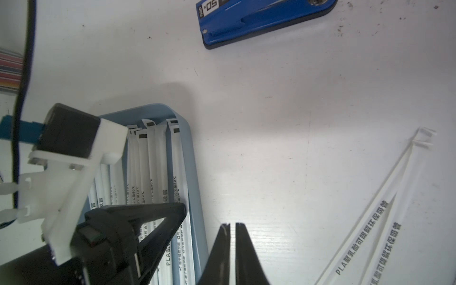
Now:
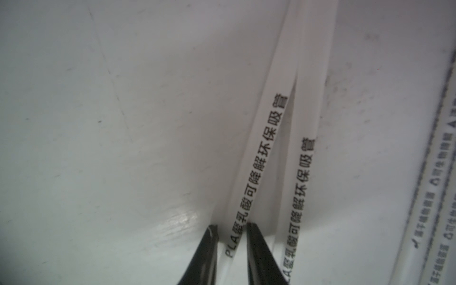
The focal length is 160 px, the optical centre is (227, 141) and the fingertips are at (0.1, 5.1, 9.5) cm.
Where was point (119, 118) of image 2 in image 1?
[303, 183]
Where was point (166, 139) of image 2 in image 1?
[321, 199]
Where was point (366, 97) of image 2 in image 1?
[429, 211]
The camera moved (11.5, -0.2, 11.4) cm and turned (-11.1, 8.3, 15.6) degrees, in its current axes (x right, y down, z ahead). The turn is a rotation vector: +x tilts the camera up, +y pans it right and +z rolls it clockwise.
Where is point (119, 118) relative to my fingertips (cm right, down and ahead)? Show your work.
Match in image 1: (303, 183)
Lens distortion: small
Corrected for the turn = (303, 183) rotated by (11.1, -8.3, -15.6) degrees = (279, 133)
Shift in x = 279 - 119 = 160 px
Pixels from centre = 279 - 227 = 52 px
Depth = (focal length * move right - pixels from centre * move ahead) / shift = (160 * 11.5 - 52 * 11.4) / 160 = (1840 - 592.8) / 160 = 1247.2 / 160 = 7.8 cm
Right of the camera = (x - centre x) * depth / focal length = (119 - 227) * 7.8 / 160 = -5.3 cm
Down from the camera = (y - centre y) * depth / focal length = (118 - 141) * 7.8 / 160 = -1.1 cm
Offset = (right, down, depth) - fingertips = (-5.3, -1.1, 7.8) - (0.1, 5.1, 9.5) = (-5.4, -6.2, -1.7) cm
Would closing now pinch that exact spot? no
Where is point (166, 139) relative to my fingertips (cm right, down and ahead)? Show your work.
Match in image 1: (321, 199)
Lens distortion: small
Corrected for the turn = (321, 199) rotated by (11.1, -8.3, -15.6) degrees = (296, 142)
Shift in x = 296 - 166 = 130 px
Pixels from centre = 296 - 227 = 69 px
Depth = (focal length * move right - pixels from centre * move ahead) / shift = (160 * 11.5 - 69 * 11.4) / 130 = (1840 - 786.6) / 130 = 1053.4 / 130 = 8.1 cm
Right of the camera = (x - centre x) * depth / focal length = (166 - 227) * 8.1 / 160 = -3.1 cm
Down from the camera = (y - centre y) * depth / focal length = (139 - 141) * 8.1 / 160 = -0.1 cm
Offset = (right, down, depth) - fingertips = (-3.1, -0.1, 8.1) - (0.1, 5.1, 9.5) = (-3.2, -5.2, -1.4) cm
Would closing now pinch that exact spot? no
